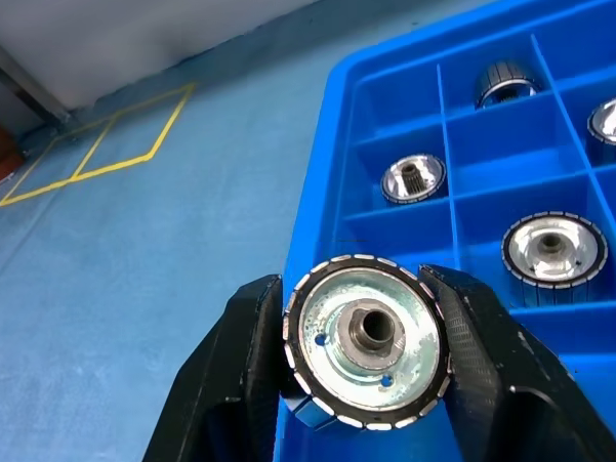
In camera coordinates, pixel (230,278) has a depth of 303 millimetres.
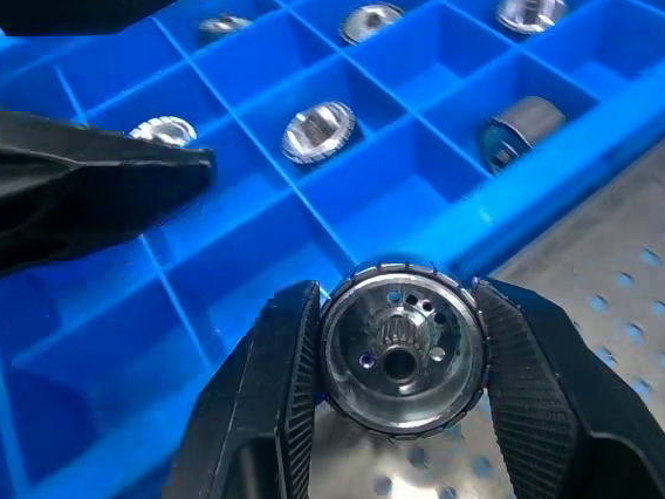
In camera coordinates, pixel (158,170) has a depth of 72 millimetres.
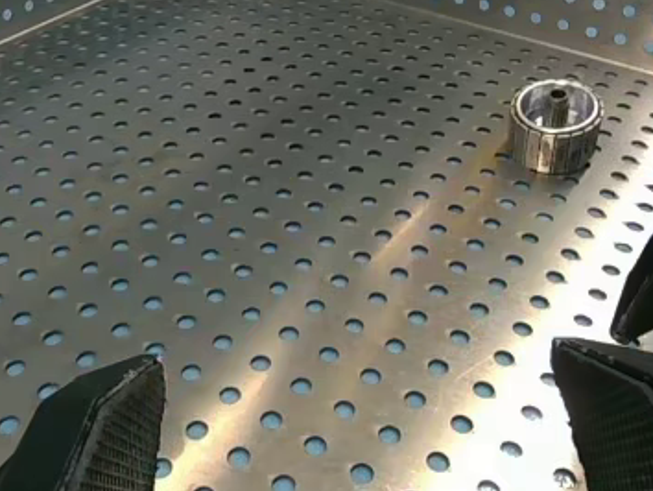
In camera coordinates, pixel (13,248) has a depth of 270 millimetres.
